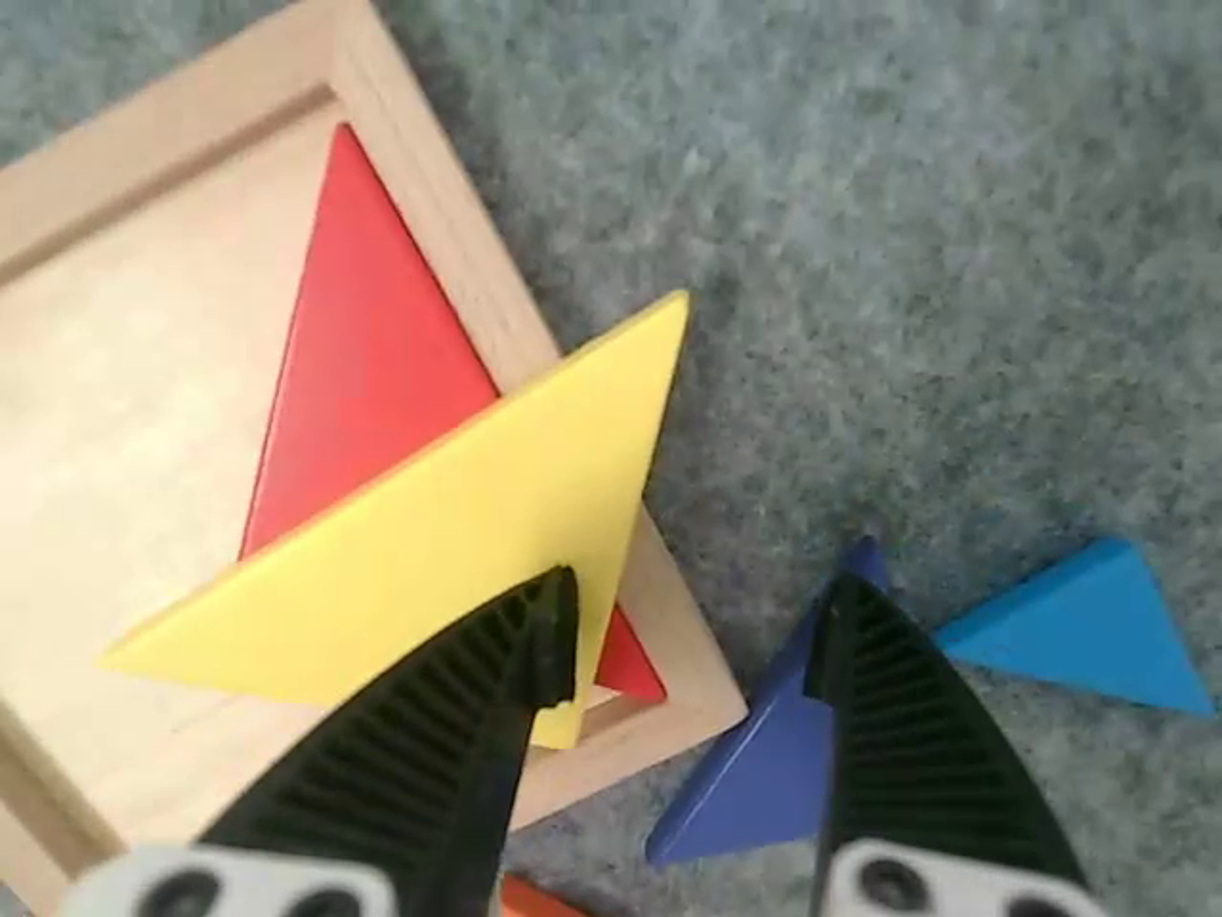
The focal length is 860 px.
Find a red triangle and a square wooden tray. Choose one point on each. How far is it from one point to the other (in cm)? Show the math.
Red triangle: at (365, 365), depth ~ 12.1 cm
Square wooden tray: at (174, 130), depth ~ 11.3 cm
Gap in the image plane ~ 3.7 cm
Depth gap = 12.1 - 11.3 = 0.8 cm
Total distance = sqrt(gap in the image plane**2 + depth gap**2) = sqrt(3.7**2 + 0.8**2) = 3.8 cm
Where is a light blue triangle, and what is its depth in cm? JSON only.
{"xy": [1070, 633], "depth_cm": 13.5}
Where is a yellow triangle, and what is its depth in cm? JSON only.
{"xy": [461, 518], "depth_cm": 12.3}
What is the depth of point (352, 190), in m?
0.115
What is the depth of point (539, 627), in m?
0.111
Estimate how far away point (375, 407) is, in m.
0.122
